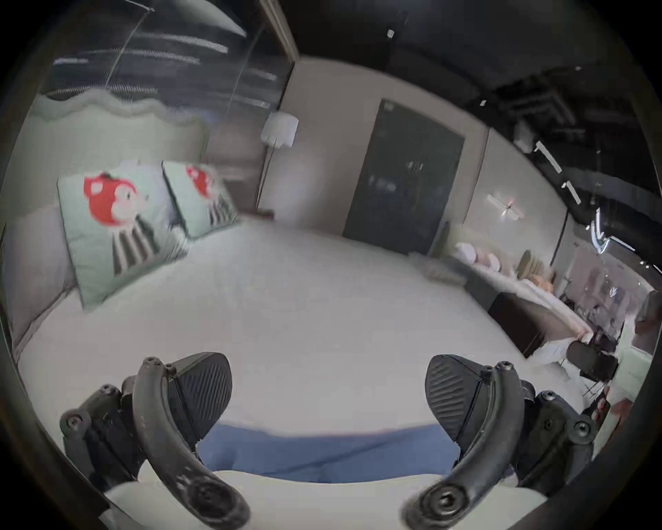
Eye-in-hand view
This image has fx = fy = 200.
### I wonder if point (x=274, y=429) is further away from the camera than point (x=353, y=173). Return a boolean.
False

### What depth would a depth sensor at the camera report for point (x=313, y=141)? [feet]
7.8ft.

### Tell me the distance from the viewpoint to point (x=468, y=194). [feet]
8.4ft.

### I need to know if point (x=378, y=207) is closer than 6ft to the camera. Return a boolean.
False

